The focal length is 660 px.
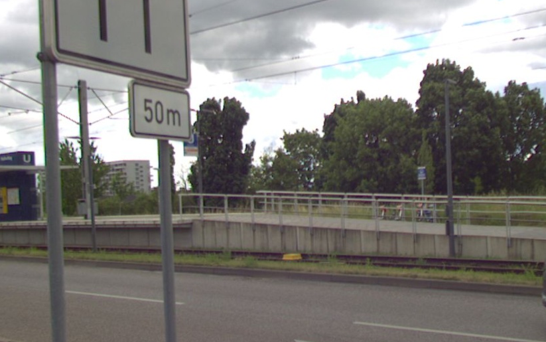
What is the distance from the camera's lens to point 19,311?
9.72 meters

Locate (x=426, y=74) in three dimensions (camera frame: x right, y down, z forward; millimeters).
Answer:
(10685, -6506, 46057)

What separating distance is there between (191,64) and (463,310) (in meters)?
5.82

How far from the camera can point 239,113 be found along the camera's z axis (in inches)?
2281

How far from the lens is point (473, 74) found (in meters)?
46.3

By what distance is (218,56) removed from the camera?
14.3 feet

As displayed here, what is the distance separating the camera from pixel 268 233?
21.9 meters

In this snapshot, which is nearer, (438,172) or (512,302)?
(512,302)

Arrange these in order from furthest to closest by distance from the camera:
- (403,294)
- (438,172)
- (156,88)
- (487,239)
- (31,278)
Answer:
(438,172)
(487,239)
(31,278)
(403,294)
(156,88)

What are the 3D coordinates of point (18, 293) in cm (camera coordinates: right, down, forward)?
(-461, 216, 1201)

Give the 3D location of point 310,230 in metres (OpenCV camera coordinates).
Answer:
(1.21, 1.83, 20.80)

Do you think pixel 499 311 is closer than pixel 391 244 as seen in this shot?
Yes

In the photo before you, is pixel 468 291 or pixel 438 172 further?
pixel 438 172

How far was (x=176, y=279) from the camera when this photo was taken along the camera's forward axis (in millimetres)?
13564

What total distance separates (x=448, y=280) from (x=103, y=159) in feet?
152

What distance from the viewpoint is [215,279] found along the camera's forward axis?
517 inches

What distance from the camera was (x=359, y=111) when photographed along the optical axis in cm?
4724

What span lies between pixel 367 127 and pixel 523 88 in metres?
12.6

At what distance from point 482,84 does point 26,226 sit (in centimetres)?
3125

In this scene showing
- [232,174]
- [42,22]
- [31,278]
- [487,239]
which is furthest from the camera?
[232,174]

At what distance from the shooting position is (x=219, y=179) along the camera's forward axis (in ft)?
188

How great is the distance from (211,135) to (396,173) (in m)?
20.3

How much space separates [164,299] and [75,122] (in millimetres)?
22149
